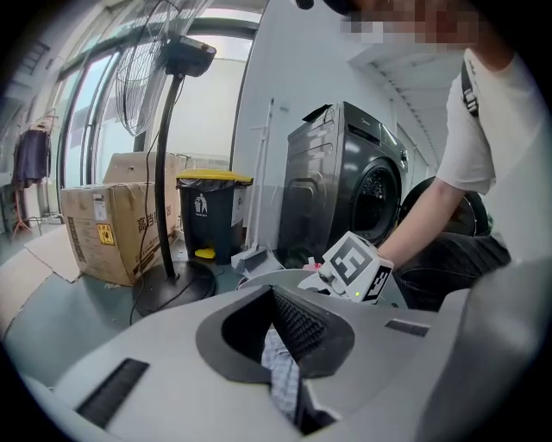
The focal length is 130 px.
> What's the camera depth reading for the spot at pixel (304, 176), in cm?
59.7 cm
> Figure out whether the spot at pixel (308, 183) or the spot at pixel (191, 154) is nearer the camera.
the spot at pixel (308, 183)
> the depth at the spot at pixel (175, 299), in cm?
39.8 cm
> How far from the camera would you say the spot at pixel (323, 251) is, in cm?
46.4 cm
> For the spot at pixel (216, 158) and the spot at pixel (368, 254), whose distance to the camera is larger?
the spot at pixel (216, 158)
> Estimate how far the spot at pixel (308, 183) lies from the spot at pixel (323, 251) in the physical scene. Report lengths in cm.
30.3 cm
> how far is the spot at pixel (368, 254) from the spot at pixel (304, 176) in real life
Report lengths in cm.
52.5 cm
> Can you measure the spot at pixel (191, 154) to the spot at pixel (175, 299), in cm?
120.2 cm
